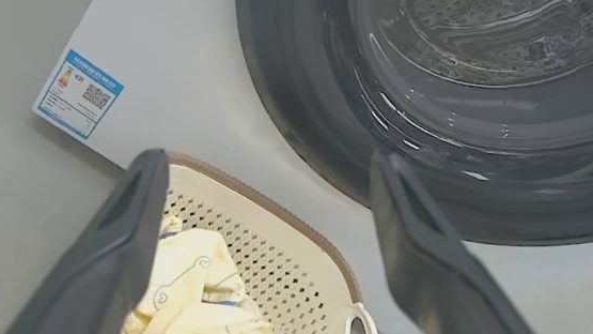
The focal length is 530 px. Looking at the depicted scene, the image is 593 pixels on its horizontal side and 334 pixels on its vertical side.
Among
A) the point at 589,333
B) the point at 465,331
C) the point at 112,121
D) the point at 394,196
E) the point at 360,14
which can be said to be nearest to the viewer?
the point at 465,331

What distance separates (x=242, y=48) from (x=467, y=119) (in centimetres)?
23.2

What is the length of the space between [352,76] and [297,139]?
0.260 ft

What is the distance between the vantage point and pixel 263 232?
60.1cm

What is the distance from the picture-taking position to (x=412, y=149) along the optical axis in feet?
1.651

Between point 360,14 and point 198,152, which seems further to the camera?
point 198,152

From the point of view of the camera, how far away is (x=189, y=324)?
0.490 m

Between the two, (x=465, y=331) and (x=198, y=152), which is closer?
(x=465, y=331)

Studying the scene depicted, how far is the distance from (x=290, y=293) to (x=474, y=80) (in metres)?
0.311

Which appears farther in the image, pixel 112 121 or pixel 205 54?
pixel 112 121

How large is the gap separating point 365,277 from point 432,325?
0.609 meters

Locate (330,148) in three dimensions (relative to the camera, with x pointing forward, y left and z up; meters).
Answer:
(0.500, -0.031, 0.018)

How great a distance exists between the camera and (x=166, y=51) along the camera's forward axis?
1.607 ft

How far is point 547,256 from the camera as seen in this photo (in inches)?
53.46

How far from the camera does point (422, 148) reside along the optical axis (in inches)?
19.87

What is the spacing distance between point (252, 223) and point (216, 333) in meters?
0.135

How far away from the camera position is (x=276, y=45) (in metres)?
0.435

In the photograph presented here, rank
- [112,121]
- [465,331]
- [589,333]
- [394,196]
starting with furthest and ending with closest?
[589,333] → [112,121] → [394,196] → [465,331]

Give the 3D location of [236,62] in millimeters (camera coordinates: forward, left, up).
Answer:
(485, 56, 97)

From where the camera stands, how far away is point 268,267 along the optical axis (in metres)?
0.622

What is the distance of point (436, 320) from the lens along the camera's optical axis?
0.267ft

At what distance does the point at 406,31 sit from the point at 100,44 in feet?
0.972

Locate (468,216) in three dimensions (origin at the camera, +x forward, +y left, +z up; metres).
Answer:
(0.524, -0.163, -0.046)
